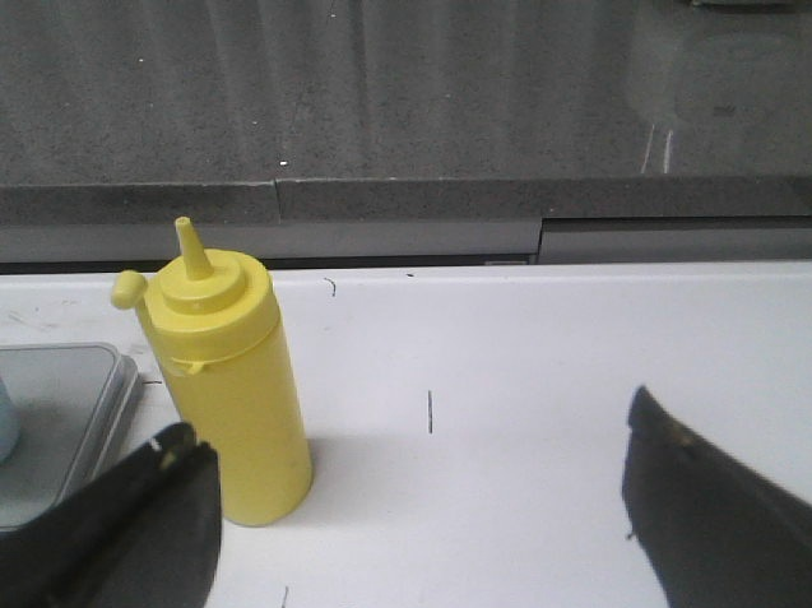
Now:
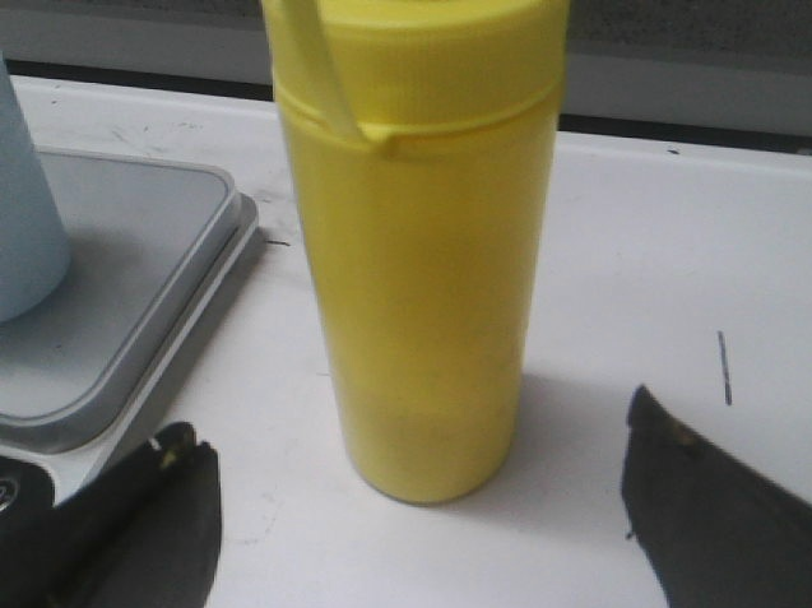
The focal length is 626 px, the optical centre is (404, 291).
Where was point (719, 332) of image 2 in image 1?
[429, 391]
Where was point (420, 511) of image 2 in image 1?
[263, 530]
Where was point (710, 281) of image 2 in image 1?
[426, 359]
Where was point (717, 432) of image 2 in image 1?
[424, 450]
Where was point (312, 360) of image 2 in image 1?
hidden
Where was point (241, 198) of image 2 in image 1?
[123, 359]
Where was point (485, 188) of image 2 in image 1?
[251, 371]
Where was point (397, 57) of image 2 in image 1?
[202, 339]
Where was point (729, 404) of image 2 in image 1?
[431, 433]
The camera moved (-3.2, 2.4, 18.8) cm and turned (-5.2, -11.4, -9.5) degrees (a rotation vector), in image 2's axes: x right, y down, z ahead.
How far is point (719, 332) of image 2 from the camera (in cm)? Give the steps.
Same point in image 1: (429, 391)
Lens distortion: small
Without the rotation = (429, 391) rotated by (5.2, 11.4, 9.5) degrees = (542, 349)
Disparity in x = 542 − 719 = -177 px
Pixels from centre = 542 − 404 = 138 px
Depth = (focal length × move right − pixels from centre × move ahead) ÷ disparity = (626 × (-3.2) − 138 × 18.8) ÷ (-177) = (-2003.2 − 2594.4) ÷ (-177) = -4597.6 ÷ (-177) = 26.0 cm
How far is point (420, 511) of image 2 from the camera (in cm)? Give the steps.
Same point in image 1: (263, 530)
Lens distortion: small
Without the rotation = (263, 530) rotated by (5.2, 11.4, 9.5) degrees = (361, 446)
Disparity in y = 446 − 511 = -65 px
Pixels from centre = 446 − 291 = 155 px
Depth = (focal length × move down − pixels from centre × move ahead) ÷ disparity = (626 × 2.4 − 155 × 18.8) ÷ (-65) = (1502.4 − 2914) ÷ (-65) = -1411.6 ÷ (-65) = 21.7 cm
